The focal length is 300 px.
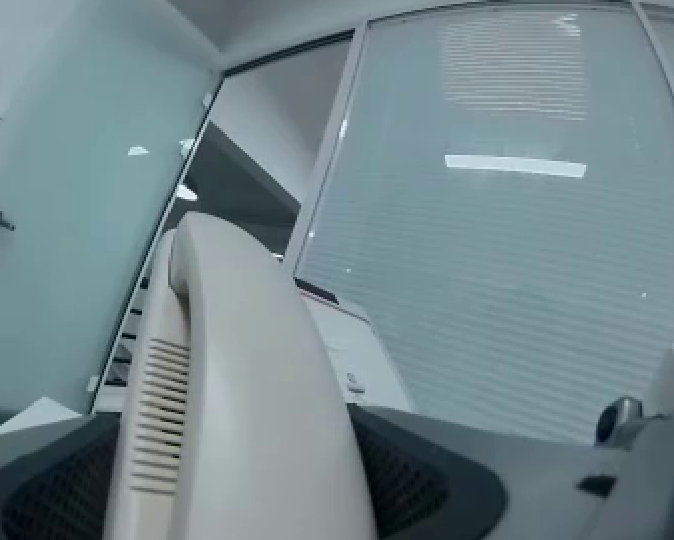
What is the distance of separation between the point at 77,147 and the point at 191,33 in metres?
0.993

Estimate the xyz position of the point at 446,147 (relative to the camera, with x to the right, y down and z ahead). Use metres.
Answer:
(0.331, -0.344, 0.877)

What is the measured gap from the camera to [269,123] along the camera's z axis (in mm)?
2263

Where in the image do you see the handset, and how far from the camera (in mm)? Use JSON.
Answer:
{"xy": [239, 504], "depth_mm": 50}

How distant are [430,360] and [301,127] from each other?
96.70 inches

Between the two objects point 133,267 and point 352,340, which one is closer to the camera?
point 352,340

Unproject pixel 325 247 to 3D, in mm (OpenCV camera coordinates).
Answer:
(-32, -67, 937)

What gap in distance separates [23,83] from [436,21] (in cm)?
167.1

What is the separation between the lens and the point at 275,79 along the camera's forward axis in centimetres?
214.8

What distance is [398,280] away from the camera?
0.833 meters

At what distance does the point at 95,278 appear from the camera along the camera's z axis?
1.085 meters

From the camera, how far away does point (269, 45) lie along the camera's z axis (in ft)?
4.484

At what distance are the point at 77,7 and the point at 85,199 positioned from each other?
0.946 metres

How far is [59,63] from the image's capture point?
2.425ft

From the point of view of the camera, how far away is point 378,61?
1.068 meters

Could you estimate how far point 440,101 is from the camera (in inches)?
36.27

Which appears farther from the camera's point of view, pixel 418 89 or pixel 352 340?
pixel 418 89

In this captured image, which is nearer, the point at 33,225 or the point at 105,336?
the point at 33,225
